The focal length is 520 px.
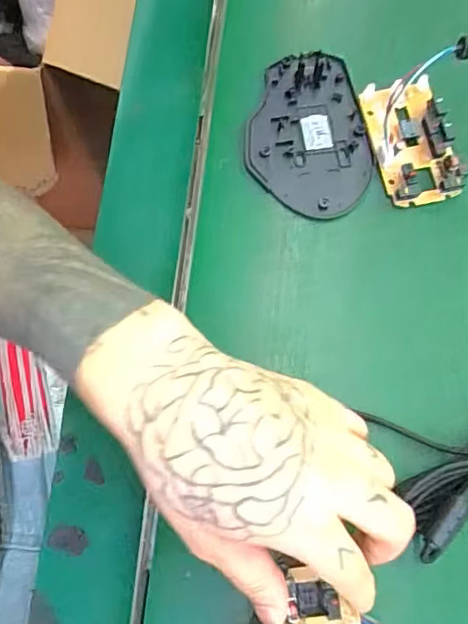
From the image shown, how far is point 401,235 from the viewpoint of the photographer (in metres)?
0.315

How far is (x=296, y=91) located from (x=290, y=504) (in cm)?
25.5

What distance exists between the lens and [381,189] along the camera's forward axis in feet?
1.052

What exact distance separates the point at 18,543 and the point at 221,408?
0.295 meters

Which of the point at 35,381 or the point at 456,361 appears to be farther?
the point at 35,381

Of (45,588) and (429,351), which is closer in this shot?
(45,588)

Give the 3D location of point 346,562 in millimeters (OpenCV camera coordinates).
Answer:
(45, 100, 206)

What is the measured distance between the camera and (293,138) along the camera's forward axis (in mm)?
328

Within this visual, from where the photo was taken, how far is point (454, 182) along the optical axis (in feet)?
1.031

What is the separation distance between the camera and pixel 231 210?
1.039 feet

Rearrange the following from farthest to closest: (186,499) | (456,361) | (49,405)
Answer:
1. (49,405)
2. (456,361)
3. (186,499)

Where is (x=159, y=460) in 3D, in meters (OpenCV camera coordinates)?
(-0.028, 0.055, 0.192)

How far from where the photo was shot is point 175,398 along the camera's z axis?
0.195 metres

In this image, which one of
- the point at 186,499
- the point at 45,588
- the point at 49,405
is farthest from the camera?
the point at 49,405

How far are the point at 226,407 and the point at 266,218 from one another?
0.484ft

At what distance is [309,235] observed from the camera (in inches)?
12.27

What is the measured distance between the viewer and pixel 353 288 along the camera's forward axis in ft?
1.004

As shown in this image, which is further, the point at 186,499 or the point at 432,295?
the point at 432,295

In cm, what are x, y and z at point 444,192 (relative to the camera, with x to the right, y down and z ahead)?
(12.4, -7.0, 31.8)

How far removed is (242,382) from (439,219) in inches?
7.12

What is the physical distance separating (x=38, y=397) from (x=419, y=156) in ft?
1.108

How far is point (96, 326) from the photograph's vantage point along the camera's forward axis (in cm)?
20.5

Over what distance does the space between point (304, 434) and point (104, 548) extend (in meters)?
0.127
